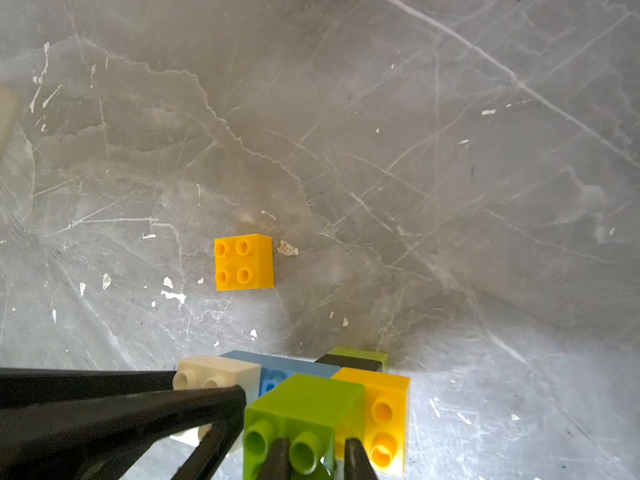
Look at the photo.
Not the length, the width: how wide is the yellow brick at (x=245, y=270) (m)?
0.033
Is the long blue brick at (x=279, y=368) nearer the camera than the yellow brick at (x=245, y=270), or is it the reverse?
long blue brick
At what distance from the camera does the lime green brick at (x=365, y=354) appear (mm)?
166
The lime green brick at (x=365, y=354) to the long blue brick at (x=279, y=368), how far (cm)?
5.3
